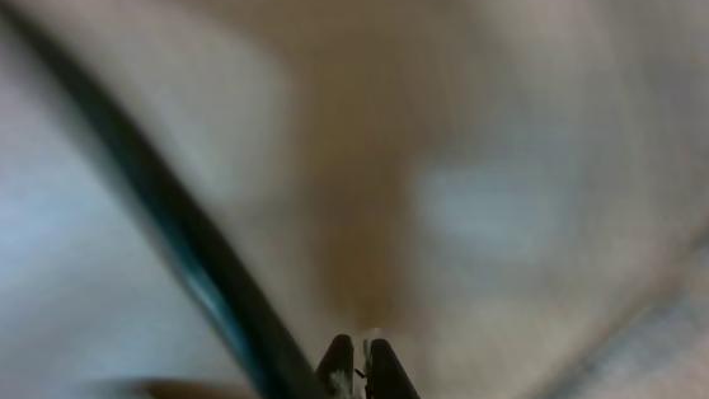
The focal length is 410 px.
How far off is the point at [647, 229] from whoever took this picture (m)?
It's about 0.101 meters away.
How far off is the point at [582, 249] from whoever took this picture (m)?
It's about 0.101 meters away.
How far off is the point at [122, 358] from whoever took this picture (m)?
It's about 0.103 meters away.
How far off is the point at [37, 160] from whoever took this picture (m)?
It's about 0.089 meters away.
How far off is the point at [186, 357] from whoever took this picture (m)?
It's about 0.104 meters away.
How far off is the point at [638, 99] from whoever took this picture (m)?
It's about 0.092 meters away.
